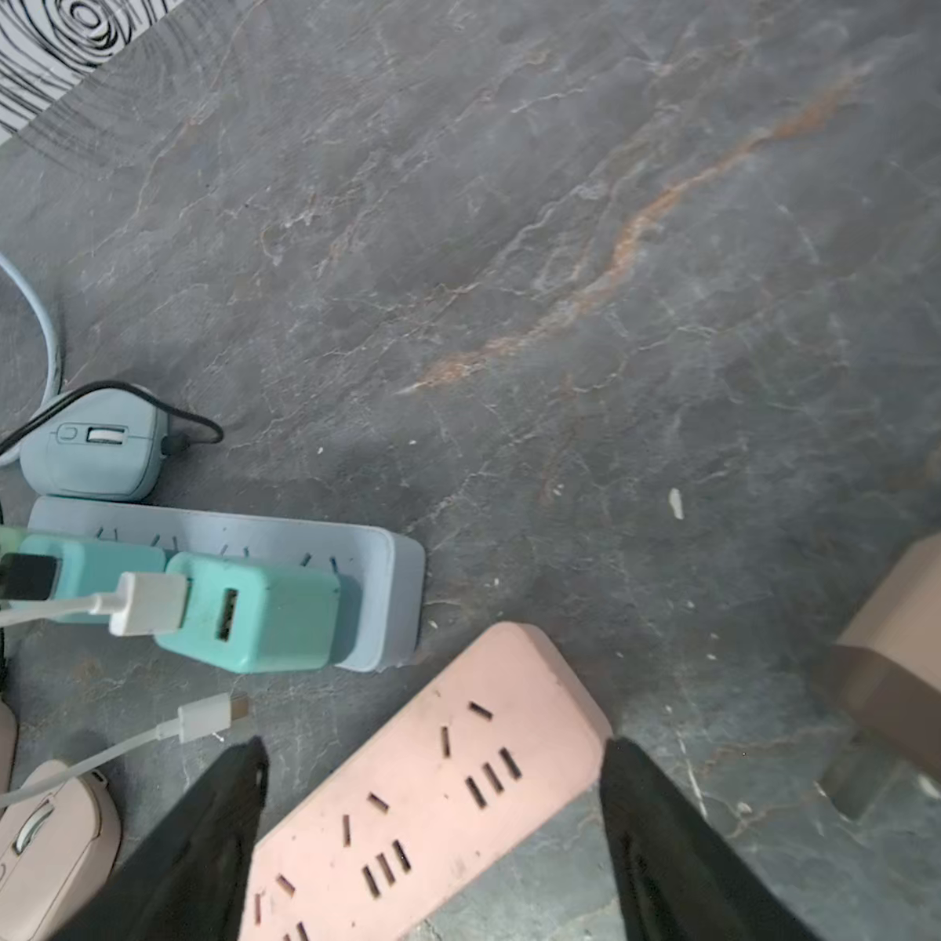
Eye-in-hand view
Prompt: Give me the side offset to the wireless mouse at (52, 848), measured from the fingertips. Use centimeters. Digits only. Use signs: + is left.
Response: 16.1

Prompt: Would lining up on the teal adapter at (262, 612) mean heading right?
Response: No.

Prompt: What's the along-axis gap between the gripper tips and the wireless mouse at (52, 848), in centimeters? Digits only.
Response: 6.8

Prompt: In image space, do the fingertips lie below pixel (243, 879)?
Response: No.

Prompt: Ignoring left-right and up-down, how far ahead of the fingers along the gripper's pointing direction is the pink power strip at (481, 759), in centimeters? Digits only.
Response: 3.4

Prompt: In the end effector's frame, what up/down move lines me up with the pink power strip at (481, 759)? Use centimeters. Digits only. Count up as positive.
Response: -4.4

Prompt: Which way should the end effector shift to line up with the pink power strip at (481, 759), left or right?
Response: right

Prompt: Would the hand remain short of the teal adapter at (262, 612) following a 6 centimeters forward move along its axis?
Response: No.

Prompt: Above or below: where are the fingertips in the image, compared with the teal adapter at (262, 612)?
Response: Below.

